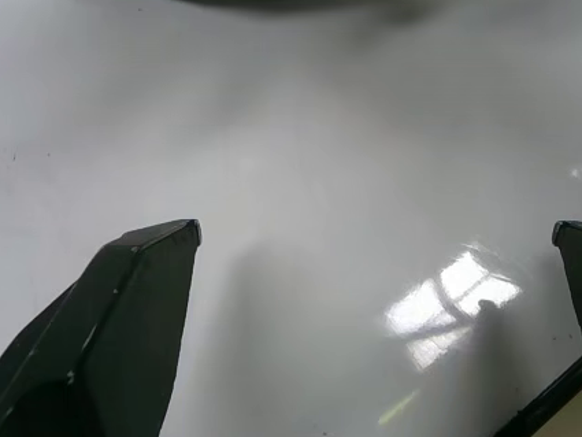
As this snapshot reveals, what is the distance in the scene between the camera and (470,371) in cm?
11.1

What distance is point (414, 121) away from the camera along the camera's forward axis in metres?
0.144

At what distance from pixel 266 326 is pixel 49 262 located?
0.054m

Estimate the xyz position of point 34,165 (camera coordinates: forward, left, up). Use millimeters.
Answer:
(146, 67, 14)

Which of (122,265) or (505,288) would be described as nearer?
(122,265)

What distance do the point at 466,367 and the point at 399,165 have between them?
53 mm

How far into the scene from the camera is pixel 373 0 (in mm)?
166

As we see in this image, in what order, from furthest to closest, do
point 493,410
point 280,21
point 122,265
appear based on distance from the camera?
point 280,21 > point 493,410 > point 122,265

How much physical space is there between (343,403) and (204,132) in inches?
3.12

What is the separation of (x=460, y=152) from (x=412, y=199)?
1.9 cm

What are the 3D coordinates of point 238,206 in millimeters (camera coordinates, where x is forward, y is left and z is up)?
(136, 13, 3)

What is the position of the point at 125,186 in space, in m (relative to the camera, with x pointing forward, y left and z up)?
(0.141, 0.042, 0.008)

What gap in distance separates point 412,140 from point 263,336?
0.064 meters

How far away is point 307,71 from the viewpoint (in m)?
0.156

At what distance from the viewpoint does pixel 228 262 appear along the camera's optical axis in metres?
0.129

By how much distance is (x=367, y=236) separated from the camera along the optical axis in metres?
0.129

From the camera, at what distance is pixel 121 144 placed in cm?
14.8

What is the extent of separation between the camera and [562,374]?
10.8 cm

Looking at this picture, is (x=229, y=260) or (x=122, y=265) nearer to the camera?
(x=122, y=265)

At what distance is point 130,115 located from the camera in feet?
0.502

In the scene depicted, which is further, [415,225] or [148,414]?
[415,225]

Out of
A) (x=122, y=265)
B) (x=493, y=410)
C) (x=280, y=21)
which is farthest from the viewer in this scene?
(x=280, y=21)

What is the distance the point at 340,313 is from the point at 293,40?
86 mm
